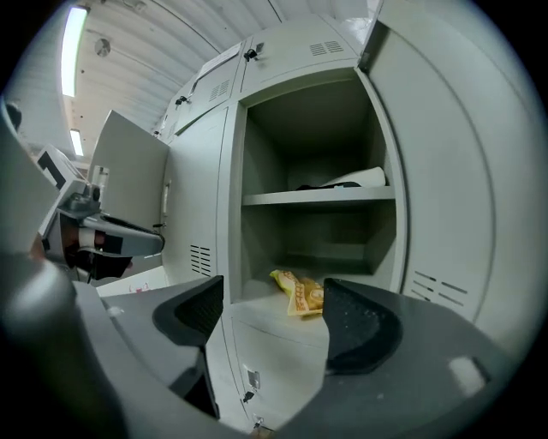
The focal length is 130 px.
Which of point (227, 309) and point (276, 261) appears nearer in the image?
point (227, 309)

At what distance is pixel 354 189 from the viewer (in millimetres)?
180

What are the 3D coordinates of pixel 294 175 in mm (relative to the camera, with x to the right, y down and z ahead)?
(92, -188, 565)

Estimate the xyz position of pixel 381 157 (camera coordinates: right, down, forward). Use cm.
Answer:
(25.0, -13.8, 23.3)

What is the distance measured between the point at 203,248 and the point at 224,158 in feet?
0.595

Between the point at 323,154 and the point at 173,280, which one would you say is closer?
the point at 173,280

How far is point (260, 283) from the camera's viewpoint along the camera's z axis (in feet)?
0.984

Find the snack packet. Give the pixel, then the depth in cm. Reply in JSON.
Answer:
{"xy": [300, 292], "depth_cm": 20.1}

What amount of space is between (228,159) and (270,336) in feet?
1.042

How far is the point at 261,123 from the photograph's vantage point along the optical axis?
0.331m

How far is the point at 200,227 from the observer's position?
0.243 m

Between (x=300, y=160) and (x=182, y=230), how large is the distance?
1.724 ft

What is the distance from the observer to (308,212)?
1.689 feet

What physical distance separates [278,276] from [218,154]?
0.918 ft

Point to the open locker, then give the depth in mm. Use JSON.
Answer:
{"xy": [317, 197], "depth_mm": 205}

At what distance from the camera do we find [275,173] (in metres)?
0.448

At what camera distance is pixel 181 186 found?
0.280 m

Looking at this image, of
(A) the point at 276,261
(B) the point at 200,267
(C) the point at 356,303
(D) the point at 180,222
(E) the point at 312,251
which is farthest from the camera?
(E) the point at 312,251

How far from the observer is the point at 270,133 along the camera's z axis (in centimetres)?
37.9
